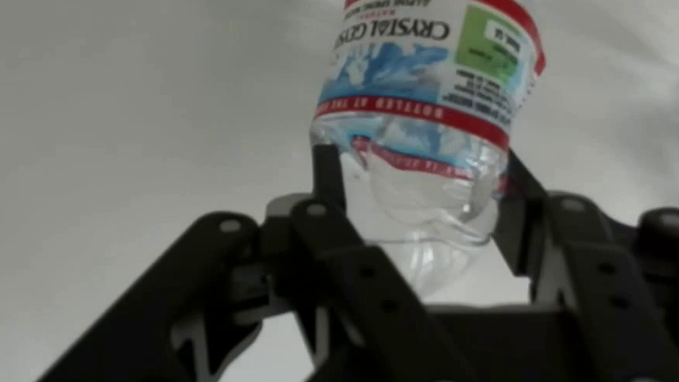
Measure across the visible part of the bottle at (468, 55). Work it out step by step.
Actual span: about 5.9 cm
Endpoints: (343, 23), (539, 74)
Apparent span = sqrt((539 - 343)^2 + (74 - 23)^2) = 203 px
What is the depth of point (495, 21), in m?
0.15
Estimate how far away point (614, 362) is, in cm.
7.4
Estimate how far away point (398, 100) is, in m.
0.15
